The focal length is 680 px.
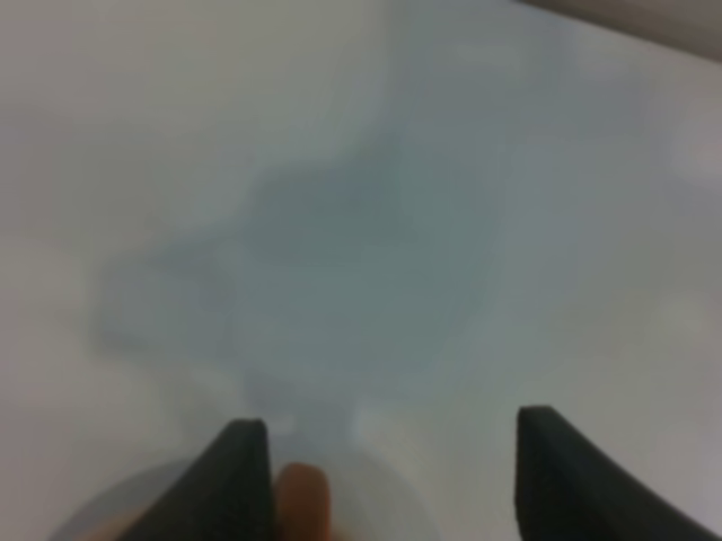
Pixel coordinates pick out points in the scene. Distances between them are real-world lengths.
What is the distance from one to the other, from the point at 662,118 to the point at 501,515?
0.442 ft

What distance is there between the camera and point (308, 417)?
19.1cm

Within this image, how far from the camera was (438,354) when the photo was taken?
0.199 meters

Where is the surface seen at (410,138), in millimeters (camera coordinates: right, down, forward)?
(15, -40, 201)

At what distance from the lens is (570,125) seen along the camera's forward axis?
21.2 centimetres

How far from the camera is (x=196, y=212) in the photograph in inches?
7.36

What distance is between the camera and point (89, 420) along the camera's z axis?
18.1 cm

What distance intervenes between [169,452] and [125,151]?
8.2cm

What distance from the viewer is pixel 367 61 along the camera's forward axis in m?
0.200

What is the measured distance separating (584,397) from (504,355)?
30 millimetres

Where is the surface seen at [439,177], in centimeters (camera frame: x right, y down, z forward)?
(2.4, -2.9, 20.2)

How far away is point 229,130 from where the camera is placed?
0.190 m

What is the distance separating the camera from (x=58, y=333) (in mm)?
178

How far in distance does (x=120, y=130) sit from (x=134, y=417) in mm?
77

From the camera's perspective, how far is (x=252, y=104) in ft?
0.631

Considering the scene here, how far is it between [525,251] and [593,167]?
0.117ft

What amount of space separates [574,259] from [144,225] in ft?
0.417

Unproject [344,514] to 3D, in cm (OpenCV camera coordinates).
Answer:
(-0.4, 6.8, 19.4)
